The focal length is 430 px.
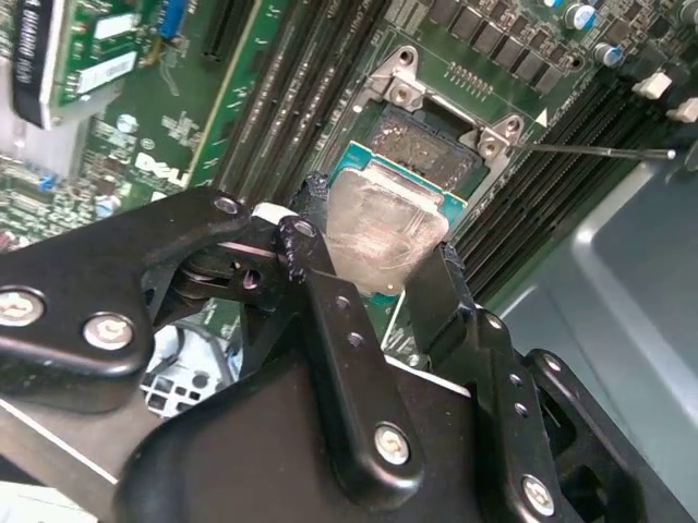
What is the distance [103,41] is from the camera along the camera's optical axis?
123 millimetres

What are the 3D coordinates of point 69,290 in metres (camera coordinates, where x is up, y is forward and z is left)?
(-0.005, 0.063, 0.041)

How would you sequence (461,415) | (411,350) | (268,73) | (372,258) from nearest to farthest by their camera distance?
1. (461,415)
2. (372,258)
3. (268,73)
4. (411,350)

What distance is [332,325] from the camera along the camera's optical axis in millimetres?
79

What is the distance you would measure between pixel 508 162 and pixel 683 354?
0.101 metres

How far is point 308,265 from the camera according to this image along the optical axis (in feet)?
0.327

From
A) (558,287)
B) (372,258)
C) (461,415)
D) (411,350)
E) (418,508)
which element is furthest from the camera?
(411,350)

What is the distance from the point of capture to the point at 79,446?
54 mm

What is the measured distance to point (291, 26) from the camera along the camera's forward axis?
0.544 ft

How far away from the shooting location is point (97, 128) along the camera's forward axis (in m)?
0.191

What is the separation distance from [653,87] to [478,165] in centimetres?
7.0

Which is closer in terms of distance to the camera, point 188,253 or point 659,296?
point 188,253

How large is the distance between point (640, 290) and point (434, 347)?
10.9 cm

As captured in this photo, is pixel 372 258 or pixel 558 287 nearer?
pixel 372 258

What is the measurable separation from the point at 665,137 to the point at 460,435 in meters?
0.184

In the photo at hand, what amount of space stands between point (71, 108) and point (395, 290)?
0.396ft

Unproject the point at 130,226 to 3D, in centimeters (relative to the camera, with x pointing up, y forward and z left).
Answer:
(0.6, 8.2, 4.1)

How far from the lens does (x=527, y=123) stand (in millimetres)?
188

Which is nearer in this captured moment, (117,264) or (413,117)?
(117,264)

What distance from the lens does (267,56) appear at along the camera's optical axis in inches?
6.73

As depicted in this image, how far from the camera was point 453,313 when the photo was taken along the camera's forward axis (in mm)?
125

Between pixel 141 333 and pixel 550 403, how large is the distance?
9.2 centimetres

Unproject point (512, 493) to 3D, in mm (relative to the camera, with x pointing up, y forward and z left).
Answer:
(-35, 65, -25)
